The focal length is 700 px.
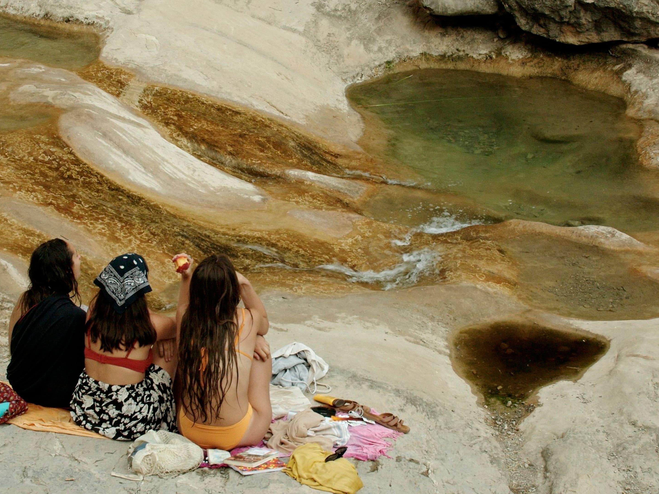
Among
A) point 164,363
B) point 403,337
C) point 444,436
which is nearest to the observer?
point 164,363

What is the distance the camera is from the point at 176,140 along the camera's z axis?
1108 cm

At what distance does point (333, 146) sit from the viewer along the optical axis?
1326cm

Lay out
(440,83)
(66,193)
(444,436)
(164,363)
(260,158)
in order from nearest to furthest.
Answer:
(164,363) → (444,436) → (66,193) → (260,158) → (440,83)

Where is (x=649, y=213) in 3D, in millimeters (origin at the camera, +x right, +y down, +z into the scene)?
(4896, -507, 11042)

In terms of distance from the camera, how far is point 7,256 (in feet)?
23.6

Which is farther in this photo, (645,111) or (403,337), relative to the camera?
(645,111)

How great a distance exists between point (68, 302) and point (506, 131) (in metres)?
11.4

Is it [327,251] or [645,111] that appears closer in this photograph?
[327,251]

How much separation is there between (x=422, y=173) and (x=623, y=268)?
4.24m

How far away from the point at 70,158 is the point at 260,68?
5.92m

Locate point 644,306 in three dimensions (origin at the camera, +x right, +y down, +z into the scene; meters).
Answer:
(3.66, 0.70, 8.42)

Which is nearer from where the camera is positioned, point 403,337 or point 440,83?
point 403,337

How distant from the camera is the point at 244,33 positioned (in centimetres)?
1523

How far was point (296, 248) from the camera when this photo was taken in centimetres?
937

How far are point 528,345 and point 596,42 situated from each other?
10.1 m

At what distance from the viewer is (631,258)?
30.9 feet

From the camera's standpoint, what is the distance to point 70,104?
10158mm

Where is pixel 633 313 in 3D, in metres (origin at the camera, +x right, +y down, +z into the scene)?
(3.48, 0.77, 8.27)

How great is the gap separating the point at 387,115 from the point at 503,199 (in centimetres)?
414

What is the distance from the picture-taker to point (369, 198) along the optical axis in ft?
37.2

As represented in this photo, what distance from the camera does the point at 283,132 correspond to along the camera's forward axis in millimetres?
12629

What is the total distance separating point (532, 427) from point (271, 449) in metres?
2.73
